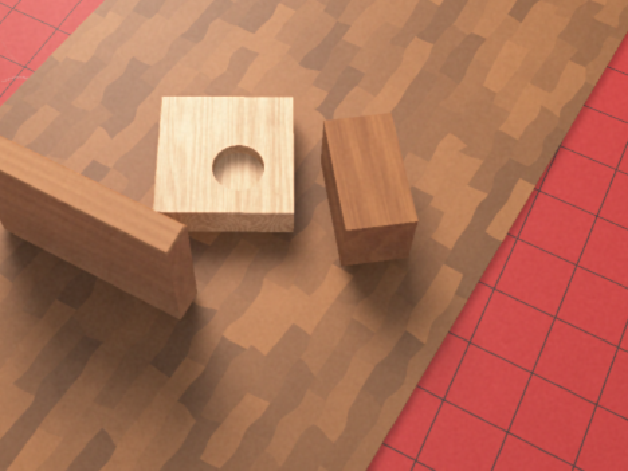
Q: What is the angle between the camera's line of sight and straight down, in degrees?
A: 27
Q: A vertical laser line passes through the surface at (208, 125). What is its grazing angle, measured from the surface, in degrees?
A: 90
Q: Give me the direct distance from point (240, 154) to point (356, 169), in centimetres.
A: 6
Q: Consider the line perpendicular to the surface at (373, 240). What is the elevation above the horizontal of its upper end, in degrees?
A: 0
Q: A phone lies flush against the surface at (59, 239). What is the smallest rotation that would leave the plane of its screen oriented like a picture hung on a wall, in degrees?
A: 0
